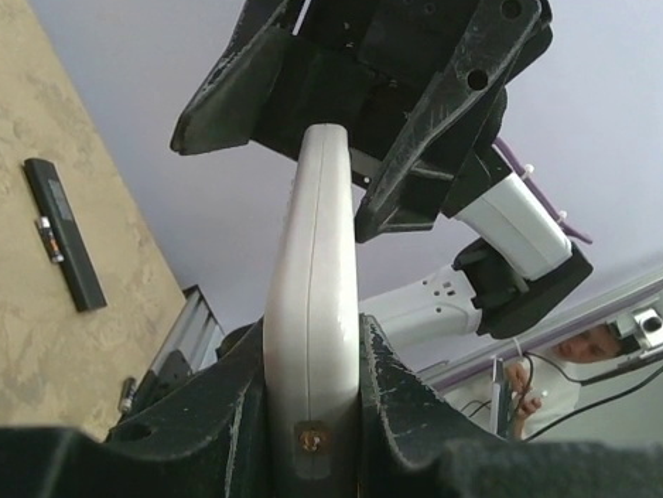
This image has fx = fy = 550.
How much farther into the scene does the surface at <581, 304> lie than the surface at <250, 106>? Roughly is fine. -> About 64 centimeters further away.
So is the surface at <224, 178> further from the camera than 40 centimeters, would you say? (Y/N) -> Y
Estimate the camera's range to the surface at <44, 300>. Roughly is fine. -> Somewhere near 47 centimeters.
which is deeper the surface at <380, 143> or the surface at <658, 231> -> I'd go with the surface at <658, 231>.
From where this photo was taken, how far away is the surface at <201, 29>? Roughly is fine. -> Around 74 centimeters.
